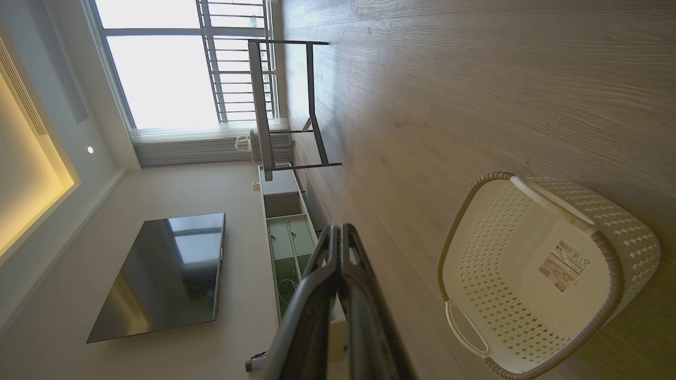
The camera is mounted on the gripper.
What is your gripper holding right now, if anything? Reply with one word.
Nothing

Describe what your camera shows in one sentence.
A sideways view of a room with a wood-look floor, a cream perforated basket with handles, a wall-mounted TV above a low cabinet, a table near a bright window, and your dark gripper in front.

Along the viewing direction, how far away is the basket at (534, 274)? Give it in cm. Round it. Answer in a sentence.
The basket at (534, 274) sits 47 centimetres from the camera.

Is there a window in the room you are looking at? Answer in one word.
Yes

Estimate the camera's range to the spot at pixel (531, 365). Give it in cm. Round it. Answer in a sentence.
The spot at pixel (531, 365) is at a depth of 41 centimetres.

